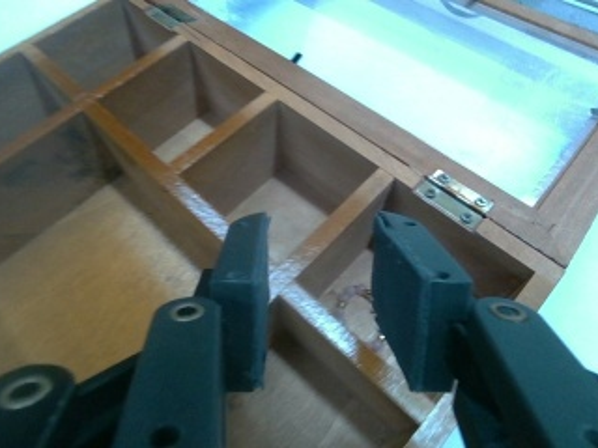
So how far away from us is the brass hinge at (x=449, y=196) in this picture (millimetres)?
148
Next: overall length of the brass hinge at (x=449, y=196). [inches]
1.0
